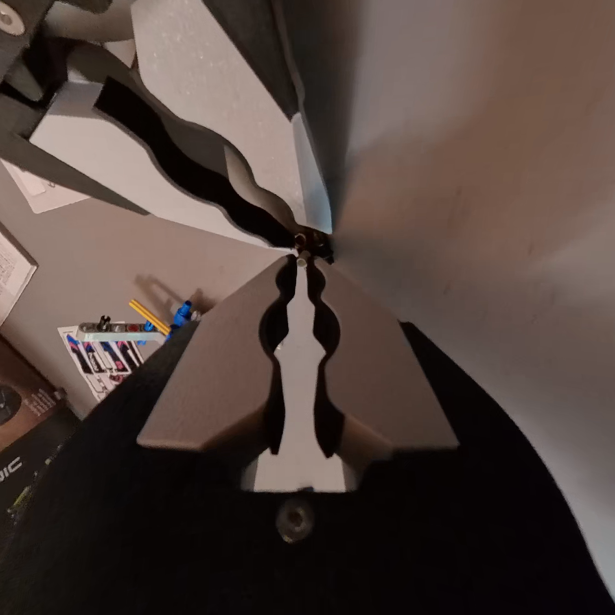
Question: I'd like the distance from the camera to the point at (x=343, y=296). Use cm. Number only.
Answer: 10.8

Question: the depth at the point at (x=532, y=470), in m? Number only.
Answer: 0.063

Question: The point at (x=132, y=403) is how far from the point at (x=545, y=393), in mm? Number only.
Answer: 170

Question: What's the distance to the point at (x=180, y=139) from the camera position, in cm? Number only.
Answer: 12.1

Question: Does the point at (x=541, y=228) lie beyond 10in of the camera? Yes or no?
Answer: no

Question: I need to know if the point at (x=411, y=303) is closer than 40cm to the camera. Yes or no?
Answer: yes

